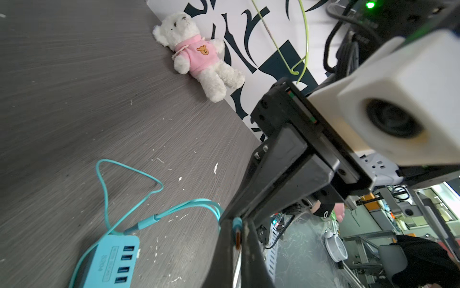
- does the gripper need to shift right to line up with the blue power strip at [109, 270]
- no
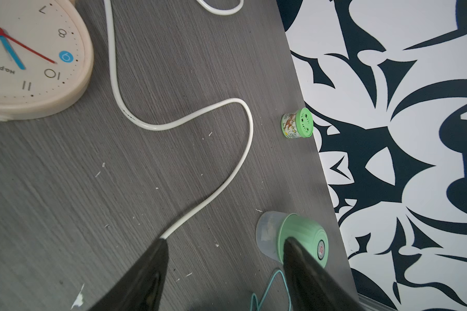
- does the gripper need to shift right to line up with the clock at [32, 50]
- no
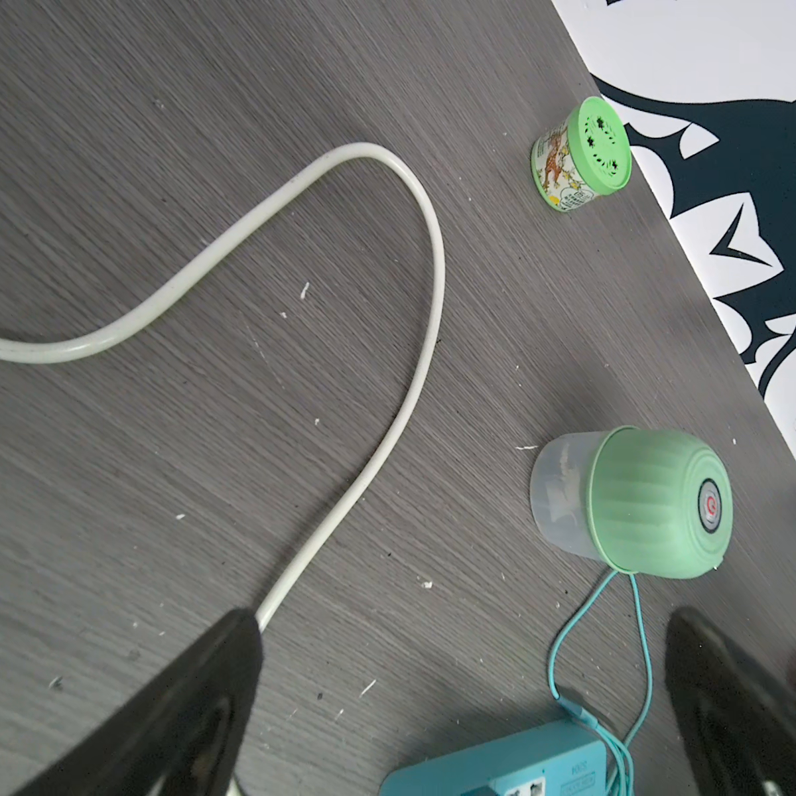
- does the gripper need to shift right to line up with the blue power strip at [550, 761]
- yes
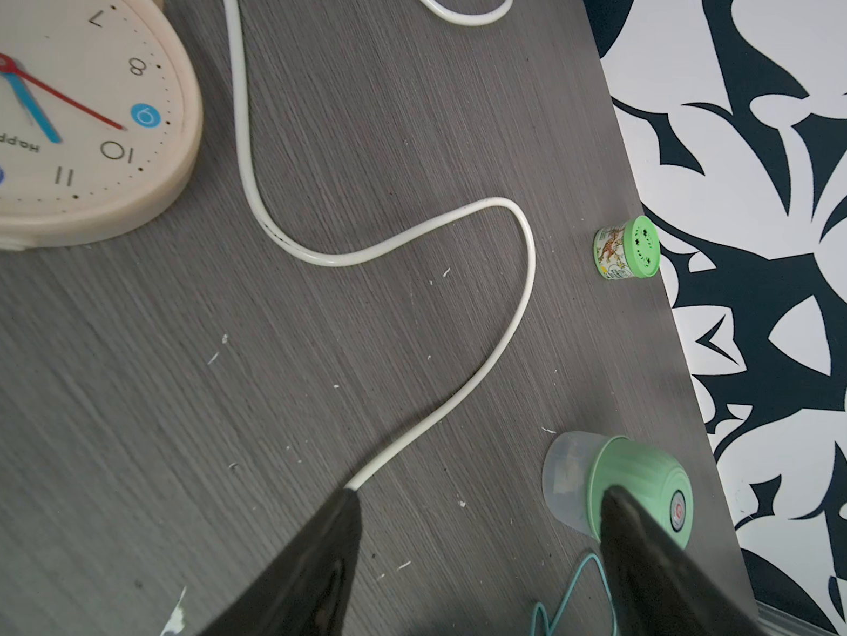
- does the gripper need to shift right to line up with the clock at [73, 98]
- no
